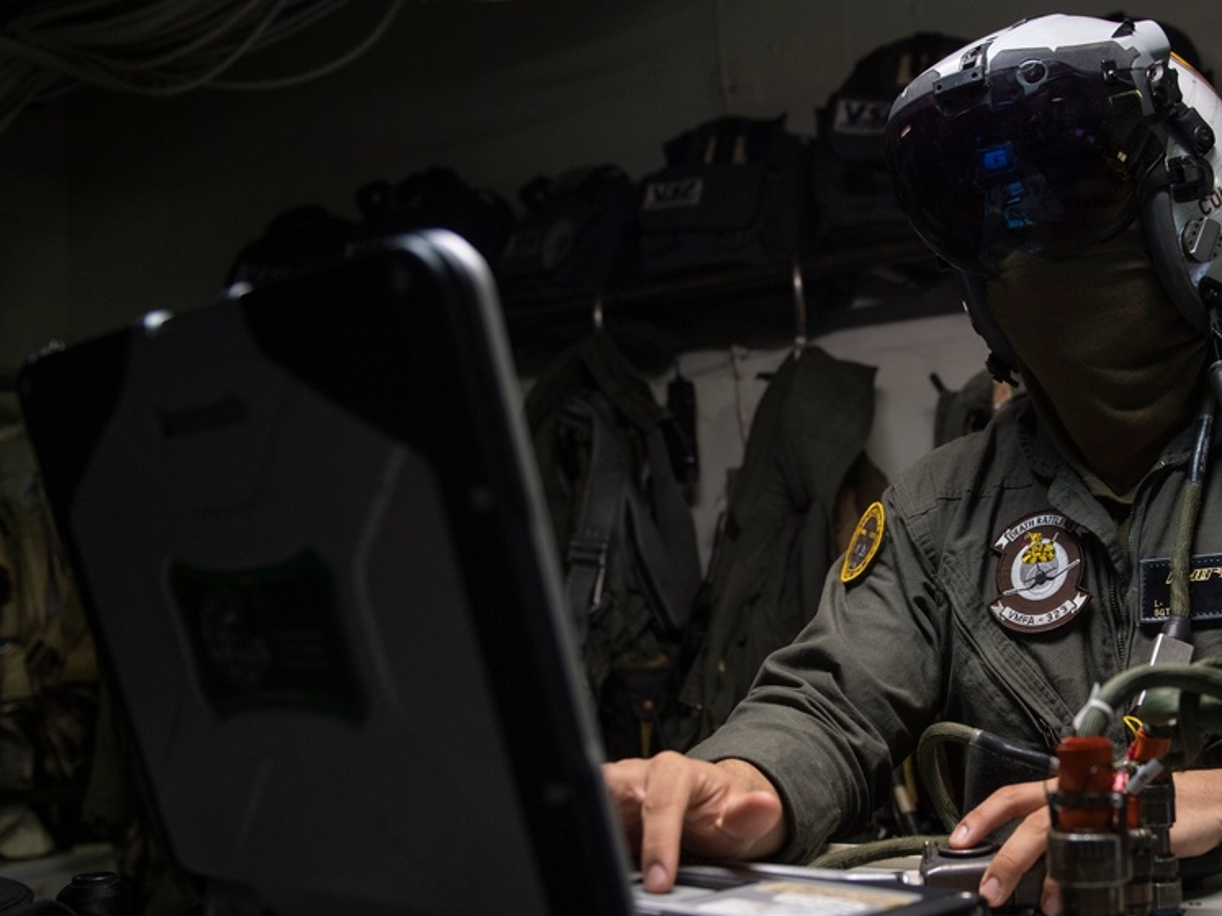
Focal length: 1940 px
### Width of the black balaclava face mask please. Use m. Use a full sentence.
The black balaclava face mask measures 0.19 meters across.

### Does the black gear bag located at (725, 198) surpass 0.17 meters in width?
Yes.

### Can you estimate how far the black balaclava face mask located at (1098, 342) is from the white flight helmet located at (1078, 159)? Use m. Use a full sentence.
As the crow flies, the white flight helmet located at (1078, 159) to the black balaclava face mask located at (1098, 342) is 0.15 meters.

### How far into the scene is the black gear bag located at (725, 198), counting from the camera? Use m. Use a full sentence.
The black gear bag located at (725, 198) sits 2.97 meters from the camera.

